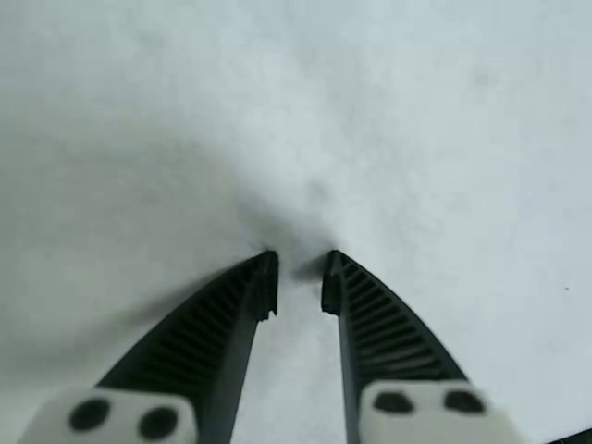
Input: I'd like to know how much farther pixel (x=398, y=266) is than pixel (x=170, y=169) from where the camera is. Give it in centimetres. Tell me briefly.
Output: With pixel (x=170, y=169) set to zero depth, pixel (x=398, y=266) sits at 3.4 centimetres.
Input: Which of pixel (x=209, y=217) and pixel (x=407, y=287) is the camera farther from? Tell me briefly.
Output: Between pixel (x=209, y=217) and pixel (x=407, y=287), the greater distance from the camera belongs to pixel (x=407, y=287).
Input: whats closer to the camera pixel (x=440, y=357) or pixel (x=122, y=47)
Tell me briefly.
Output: Looking at pixel (x=440, y=357) and pixel (x=122, y=47), what sits nearer the lens is pixel (x=440, y=357).
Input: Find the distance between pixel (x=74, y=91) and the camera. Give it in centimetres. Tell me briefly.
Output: Seen from the camera, pixel (x=74, y=91) lies at a depth of 11.4 centimetres.
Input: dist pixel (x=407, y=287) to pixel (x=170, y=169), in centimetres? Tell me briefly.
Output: The actual distance between pixel (x=407, y=287) and pixel (x=170, y=169) is close to 10.0 centimetres.
